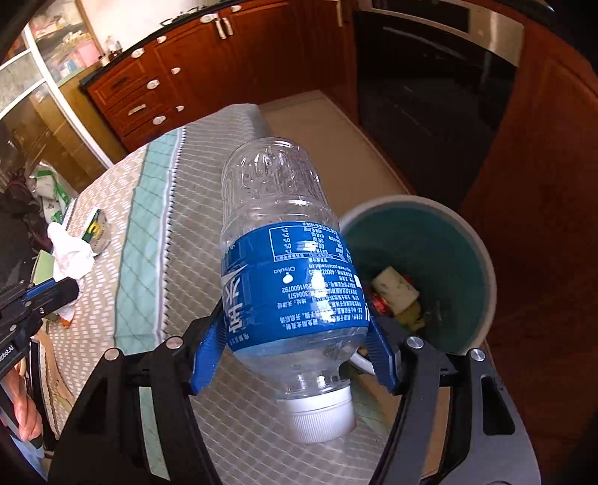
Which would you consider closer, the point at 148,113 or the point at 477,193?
the point at 477,193

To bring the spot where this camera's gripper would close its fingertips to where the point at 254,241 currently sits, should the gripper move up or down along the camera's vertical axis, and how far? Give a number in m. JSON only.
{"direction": "up", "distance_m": 0.036}

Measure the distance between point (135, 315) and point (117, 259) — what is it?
10.4cm

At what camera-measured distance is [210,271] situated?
21.6cm

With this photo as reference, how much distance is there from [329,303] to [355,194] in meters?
0.807

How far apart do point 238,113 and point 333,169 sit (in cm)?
59.3

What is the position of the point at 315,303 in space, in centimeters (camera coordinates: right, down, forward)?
(0.7, 2.1, 7.4)

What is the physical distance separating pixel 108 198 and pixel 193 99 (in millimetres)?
988

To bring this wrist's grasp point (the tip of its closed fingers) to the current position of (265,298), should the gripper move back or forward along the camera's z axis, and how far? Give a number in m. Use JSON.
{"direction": "back", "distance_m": 0.054}

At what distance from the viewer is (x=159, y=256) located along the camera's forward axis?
0.784 ft

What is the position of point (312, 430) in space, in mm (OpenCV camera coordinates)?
(6, 68, 61)

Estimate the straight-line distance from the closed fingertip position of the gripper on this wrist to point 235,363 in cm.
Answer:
9.3

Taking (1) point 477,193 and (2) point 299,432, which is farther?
(1) point 477,193

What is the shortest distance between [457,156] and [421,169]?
18.3 cm

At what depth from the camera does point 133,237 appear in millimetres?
267

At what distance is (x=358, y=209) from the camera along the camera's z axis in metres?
0.286

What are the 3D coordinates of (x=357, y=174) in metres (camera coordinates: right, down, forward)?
(0.247, -0.265, 0.871)

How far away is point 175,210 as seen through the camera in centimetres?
27.0

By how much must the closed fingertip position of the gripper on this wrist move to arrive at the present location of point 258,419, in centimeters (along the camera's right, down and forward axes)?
(-3.1, 10.8, 1.3)

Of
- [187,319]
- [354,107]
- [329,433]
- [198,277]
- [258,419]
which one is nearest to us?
[329,433]

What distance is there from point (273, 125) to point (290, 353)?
126.6cm

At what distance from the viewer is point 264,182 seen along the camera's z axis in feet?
0.350

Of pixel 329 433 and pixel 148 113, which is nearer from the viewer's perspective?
pixel 329 433

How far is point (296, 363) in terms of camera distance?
7.1 centimetres

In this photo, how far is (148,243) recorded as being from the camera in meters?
0.253

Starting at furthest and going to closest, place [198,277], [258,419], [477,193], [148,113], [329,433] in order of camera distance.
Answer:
1. [148,113]
2. [477,193]
3. [198,277]
4. [258,419]
5. [329,433]

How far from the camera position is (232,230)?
9.7cm
